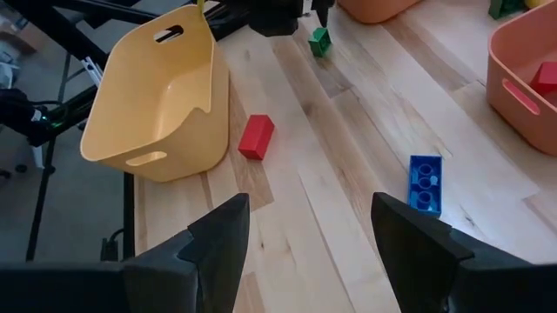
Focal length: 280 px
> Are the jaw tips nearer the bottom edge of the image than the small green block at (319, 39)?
Yes
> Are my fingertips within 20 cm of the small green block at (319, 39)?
No
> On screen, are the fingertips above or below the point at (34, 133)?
Below
